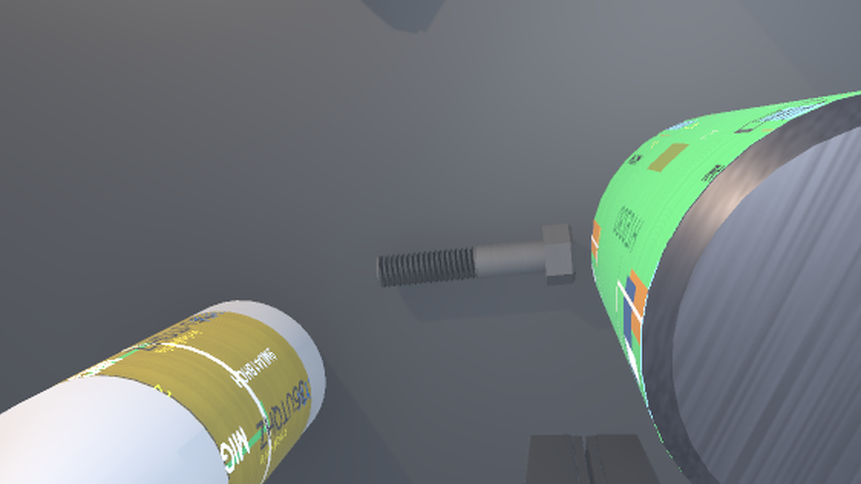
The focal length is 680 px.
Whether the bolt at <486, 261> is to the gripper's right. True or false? false
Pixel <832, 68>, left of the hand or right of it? right
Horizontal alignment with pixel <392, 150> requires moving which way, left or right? left
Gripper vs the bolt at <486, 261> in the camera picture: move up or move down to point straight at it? up
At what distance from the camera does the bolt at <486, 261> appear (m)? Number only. 0.198
